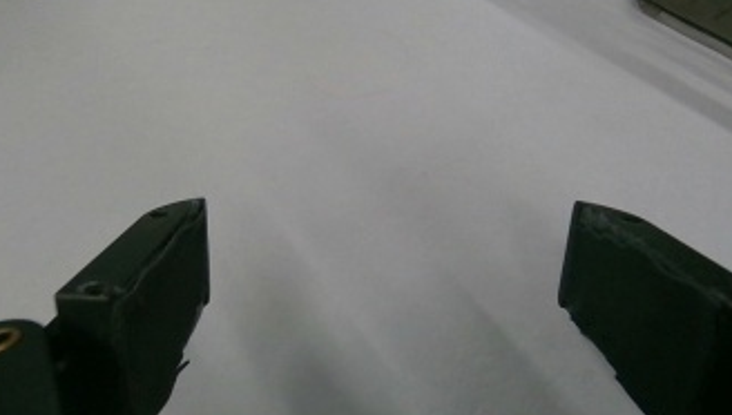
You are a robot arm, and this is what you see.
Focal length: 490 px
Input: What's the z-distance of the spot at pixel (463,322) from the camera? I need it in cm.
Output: 12.1 cm.
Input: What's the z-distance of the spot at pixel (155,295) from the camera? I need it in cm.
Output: 6.9 cm.
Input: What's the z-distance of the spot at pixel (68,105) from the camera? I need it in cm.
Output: 17.0 cm.
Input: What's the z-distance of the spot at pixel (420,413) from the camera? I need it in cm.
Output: 11.0 cm.
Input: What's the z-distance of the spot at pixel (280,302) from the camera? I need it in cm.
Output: 12.5 cm.
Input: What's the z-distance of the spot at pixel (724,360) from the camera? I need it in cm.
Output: 6.4 cm.
